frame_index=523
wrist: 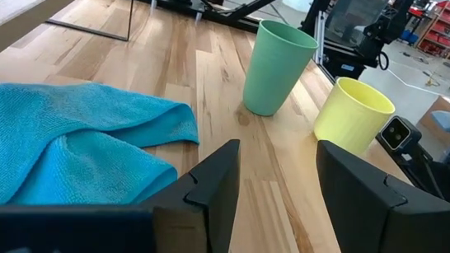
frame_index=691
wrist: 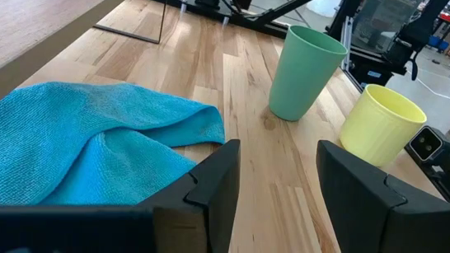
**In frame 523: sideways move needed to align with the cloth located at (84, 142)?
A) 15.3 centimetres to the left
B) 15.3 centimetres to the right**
A) 15.3 centimetres to the left

